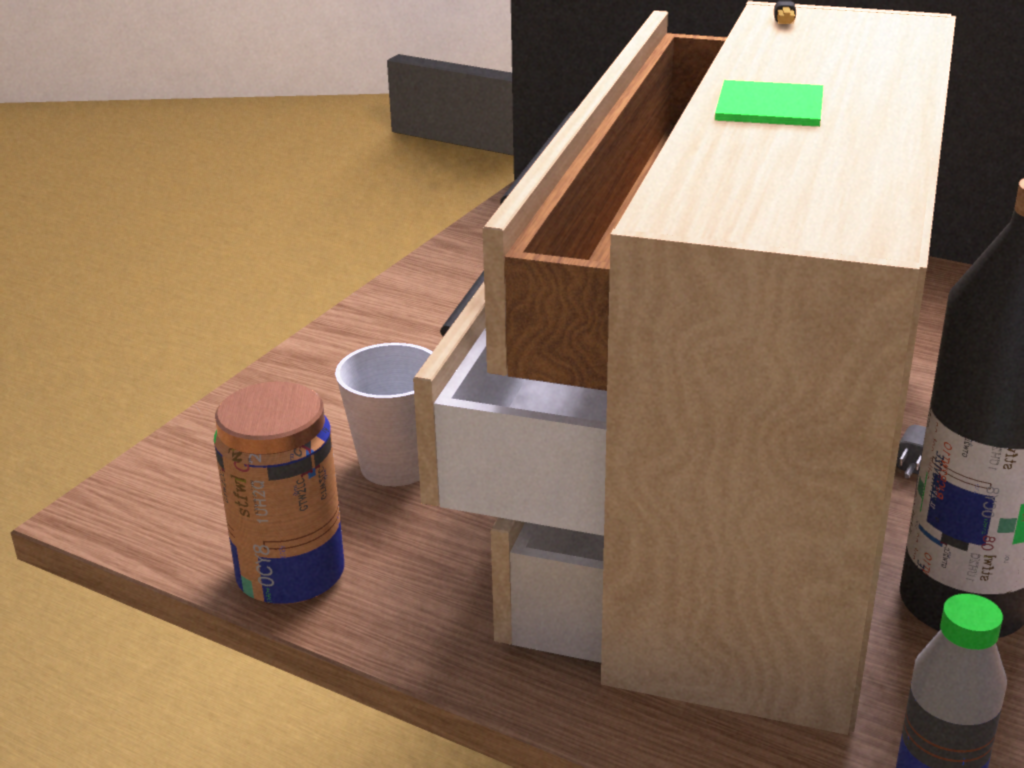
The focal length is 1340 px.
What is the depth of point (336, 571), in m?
0.96
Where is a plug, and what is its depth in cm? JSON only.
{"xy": [785, 12], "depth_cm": 102.1}
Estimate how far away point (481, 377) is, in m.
0.88
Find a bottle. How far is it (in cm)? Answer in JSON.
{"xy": [956, 690], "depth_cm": 72.0}
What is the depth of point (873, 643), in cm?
90.9
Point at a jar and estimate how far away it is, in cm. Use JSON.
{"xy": [279, 492], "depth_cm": 89.7}
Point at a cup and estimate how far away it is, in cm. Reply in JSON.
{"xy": [380, 415], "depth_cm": 103.0}
